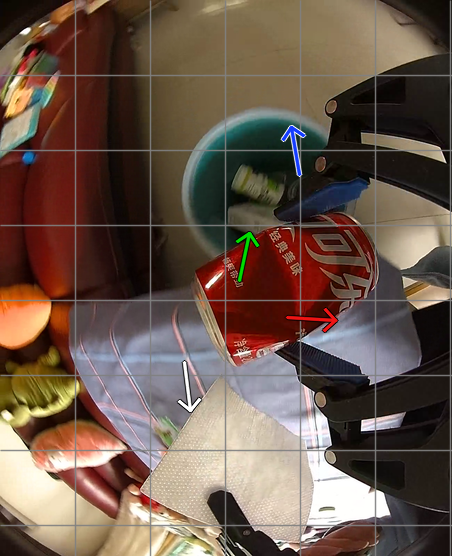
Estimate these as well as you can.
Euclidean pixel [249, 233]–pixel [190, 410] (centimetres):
31
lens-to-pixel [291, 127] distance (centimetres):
23
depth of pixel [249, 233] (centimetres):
35
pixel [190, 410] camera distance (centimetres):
30
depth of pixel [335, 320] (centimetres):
19
